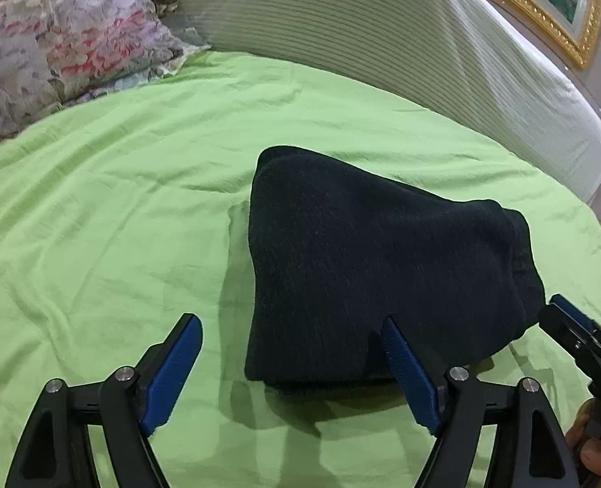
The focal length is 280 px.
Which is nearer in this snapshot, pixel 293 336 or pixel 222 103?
pixel 293 336

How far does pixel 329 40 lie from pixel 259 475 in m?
0.585

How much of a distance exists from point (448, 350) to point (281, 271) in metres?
0.113

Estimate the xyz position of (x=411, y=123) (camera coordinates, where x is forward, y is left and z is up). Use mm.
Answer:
(419, -193, 208)

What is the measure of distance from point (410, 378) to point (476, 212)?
17.0cm

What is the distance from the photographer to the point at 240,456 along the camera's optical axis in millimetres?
116

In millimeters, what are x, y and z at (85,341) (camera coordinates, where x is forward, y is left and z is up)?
(127, 134, -62)

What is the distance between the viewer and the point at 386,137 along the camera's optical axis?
14.66 inches

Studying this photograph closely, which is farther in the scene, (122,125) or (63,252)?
(122,125)

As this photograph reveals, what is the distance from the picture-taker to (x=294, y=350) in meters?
0.111

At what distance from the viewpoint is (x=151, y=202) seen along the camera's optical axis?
21.0 centimetres

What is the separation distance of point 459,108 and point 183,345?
24.46 inches

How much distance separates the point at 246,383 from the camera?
146mm

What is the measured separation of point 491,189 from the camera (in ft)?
1.261

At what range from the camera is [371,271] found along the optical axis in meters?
0.147

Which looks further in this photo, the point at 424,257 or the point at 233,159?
the point at 233,159

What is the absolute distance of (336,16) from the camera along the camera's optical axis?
0.366 metres

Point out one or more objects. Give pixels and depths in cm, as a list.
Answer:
- ribbed pale headboard cushion (365,32): 38.1 cm
- green bedsheet (96,211): 18.7 cm
- pants (369,265): 14.9 cm
